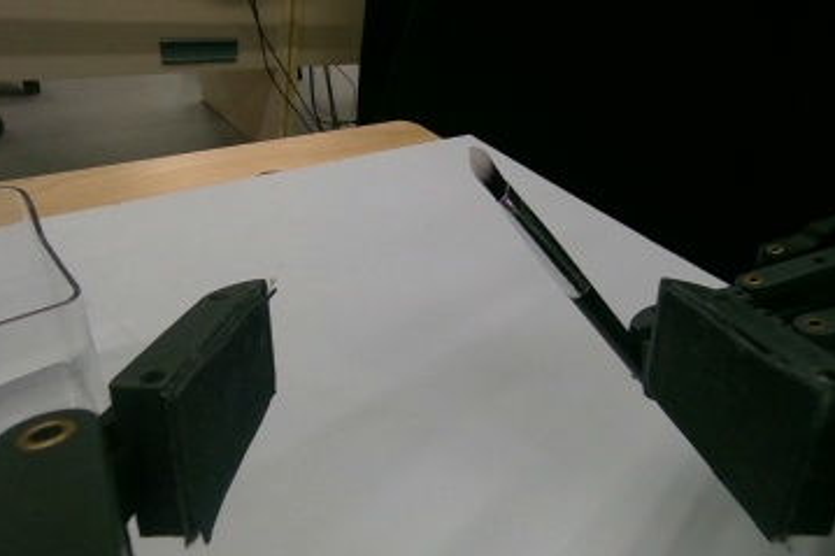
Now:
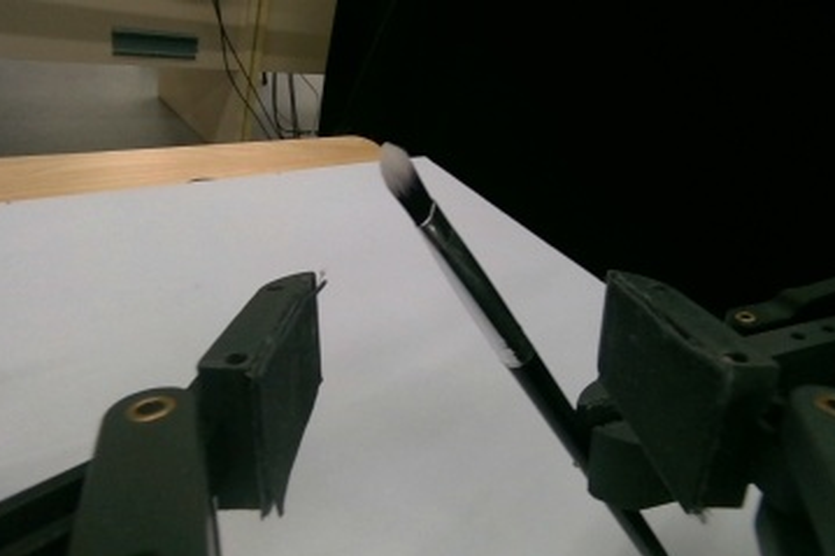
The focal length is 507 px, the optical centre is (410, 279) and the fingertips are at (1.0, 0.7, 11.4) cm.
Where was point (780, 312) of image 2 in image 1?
[805, 242]
